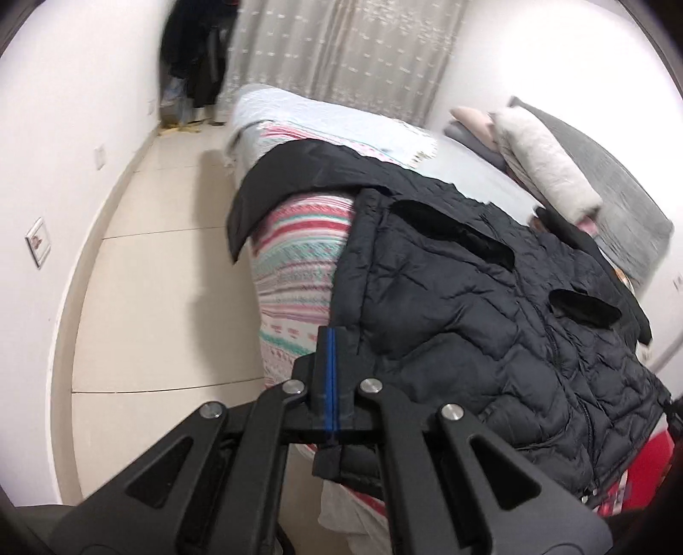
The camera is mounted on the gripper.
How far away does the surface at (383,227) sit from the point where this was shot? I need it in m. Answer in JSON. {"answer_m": 0.289}
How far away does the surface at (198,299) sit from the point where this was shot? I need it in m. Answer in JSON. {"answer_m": 0.691}
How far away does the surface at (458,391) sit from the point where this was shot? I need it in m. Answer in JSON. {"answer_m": 0.179}
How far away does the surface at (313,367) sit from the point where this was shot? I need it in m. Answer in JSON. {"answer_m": 0.097}
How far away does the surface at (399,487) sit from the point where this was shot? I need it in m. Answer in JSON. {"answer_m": 0.042}
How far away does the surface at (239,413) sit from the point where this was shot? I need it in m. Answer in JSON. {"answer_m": 0.071}
